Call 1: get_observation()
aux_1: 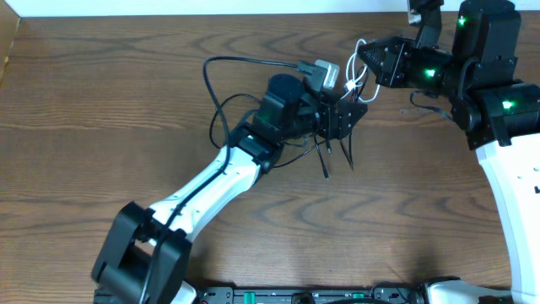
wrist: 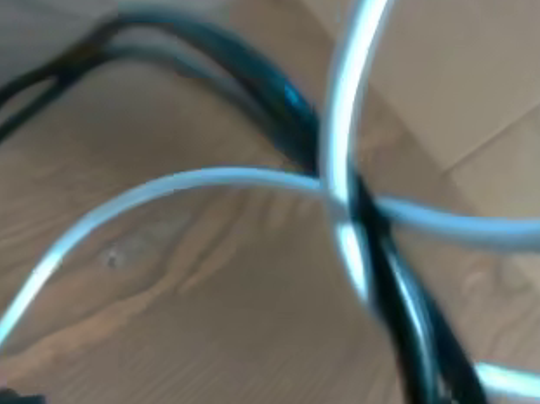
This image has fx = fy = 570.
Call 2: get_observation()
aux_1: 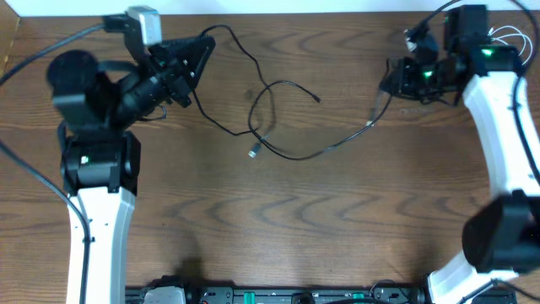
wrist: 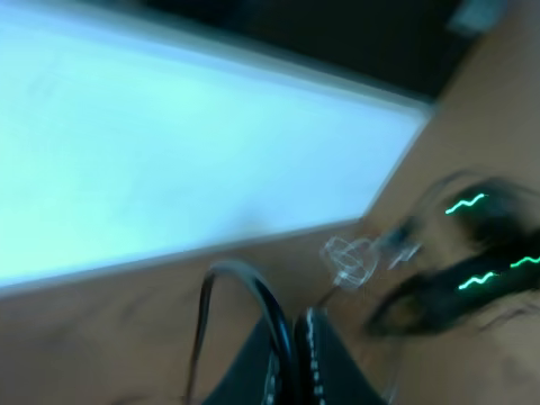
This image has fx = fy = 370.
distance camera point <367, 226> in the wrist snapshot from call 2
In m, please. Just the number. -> 1.091
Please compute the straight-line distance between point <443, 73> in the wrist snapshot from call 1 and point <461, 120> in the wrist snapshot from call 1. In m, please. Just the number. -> 0.065
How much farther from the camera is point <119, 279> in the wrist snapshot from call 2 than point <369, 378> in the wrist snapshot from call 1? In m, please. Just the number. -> 0.194
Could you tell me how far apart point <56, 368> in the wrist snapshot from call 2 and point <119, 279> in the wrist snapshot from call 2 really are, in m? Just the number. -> 0.181
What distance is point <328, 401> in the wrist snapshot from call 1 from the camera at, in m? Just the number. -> 0.413
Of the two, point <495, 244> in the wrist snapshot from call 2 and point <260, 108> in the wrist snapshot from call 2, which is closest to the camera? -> point <495, 244> in the wrist snapshot from call 2
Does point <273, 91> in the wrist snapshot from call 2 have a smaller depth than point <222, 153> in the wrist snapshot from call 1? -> No
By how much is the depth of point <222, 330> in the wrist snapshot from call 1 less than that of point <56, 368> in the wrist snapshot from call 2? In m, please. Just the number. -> 0.102
